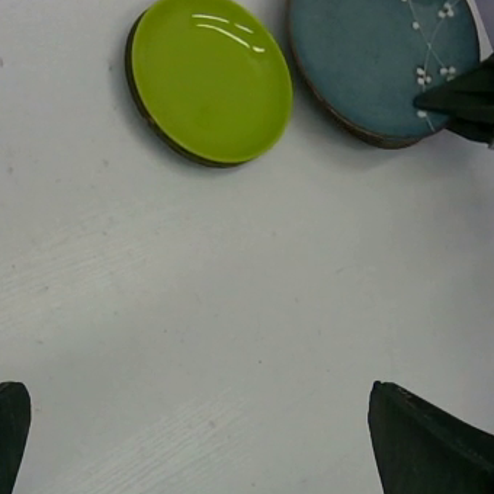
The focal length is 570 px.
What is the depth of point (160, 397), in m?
0.454
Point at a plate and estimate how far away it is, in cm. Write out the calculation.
Pixel: (209, 83)
Edge pixels: (144, 13), (274, 142)
Apparent span = sqrt((274 - 144)^2 + (142 - 13)^2) = 183 px
Physical span: about 14.9 cm
Distance from the camera = focal length * physical span / apparent span = 570 * 14.9 / 183 = 46.4 cm
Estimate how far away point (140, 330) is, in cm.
45.2
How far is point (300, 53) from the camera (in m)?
0.532
